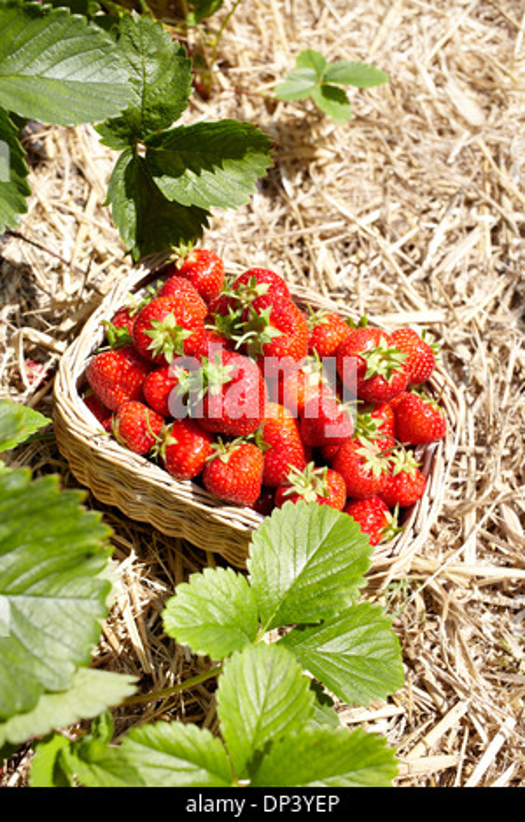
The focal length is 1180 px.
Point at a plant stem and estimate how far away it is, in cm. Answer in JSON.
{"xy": [174, 688], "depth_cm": 67.8}
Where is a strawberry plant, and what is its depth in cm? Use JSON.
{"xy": [328, 83], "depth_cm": 93.1}
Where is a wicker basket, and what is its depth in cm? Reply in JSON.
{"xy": [191, 497], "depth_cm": 71.2}
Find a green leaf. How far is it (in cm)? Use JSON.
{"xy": [328, 759], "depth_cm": 59.3}
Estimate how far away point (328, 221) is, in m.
0.94
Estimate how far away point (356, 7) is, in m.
1.02
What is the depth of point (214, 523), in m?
0.71
